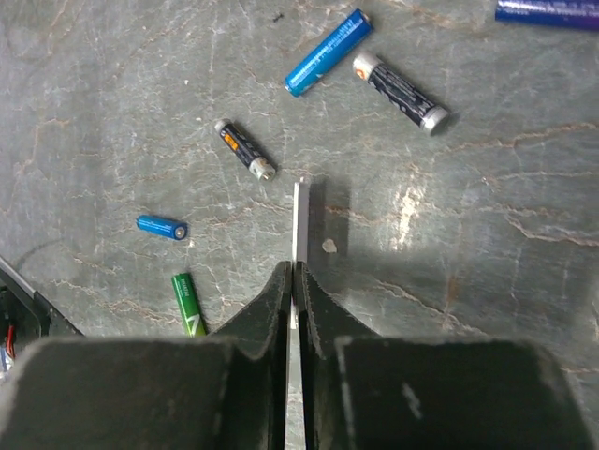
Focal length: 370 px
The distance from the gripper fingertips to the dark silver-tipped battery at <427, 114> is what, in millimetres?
~77 millimeters.
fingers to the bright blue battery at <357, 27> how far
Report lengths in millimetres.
~98 millimeters.
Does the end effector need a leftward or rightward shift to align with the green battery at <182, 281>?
Left.
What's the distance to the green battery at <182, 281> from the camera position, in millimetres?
~218 millimeters.
